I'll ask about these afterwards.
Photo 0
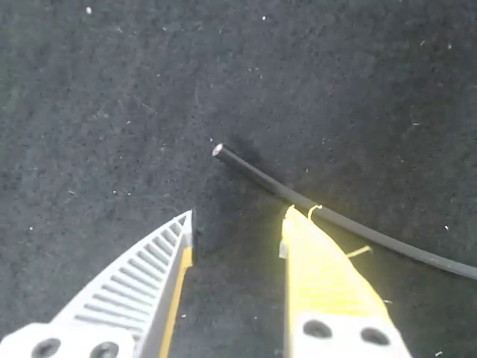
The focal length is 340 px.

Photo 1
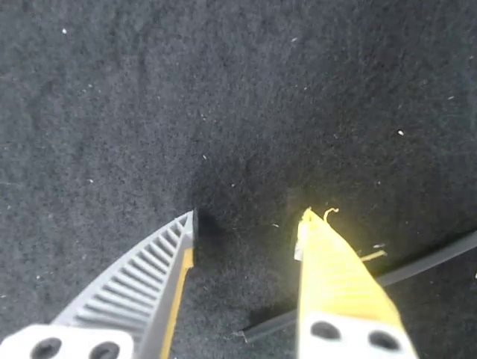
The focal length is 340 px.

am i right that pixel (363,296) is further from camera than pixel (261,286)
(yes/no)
no
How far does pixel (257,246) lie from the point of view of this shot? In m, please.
roughly 0.122 meters
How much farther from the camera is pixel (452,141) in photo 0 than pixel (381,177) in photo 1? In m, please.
0.021 meters
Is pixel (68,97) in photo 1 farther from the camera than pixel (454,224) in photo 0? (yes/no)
no
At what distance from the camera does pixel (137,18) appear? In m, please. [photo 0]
roughly 0.123 meters
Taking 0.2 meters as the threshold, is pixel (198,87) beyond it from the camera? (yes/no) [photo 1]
no
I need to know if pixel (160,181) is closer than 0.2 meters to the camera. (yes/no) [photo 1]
yes
